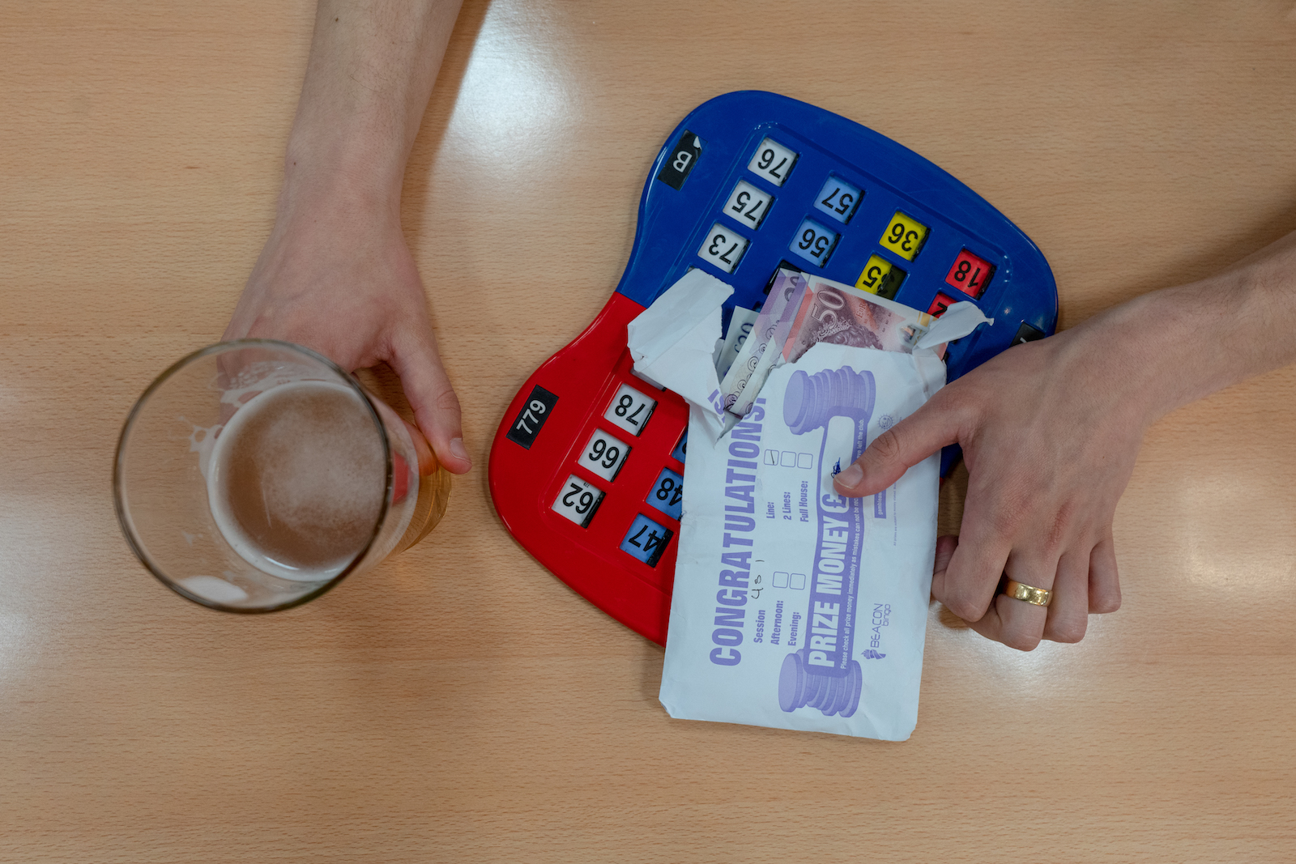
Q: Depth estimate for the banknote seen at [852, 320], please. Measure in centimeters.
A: about 41.5cm
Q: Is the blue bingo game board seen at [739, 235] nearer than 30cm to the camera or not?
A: nope
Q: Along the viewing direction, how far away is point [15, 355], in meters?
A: about 0.414m
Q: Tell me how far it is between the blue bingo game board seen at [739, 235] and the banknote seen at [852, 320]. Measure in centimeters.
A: about 6.5cm
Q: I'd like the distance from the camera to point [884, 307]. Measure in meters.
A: about 0.414m
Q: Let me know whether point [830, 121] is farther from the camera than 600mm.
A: nope
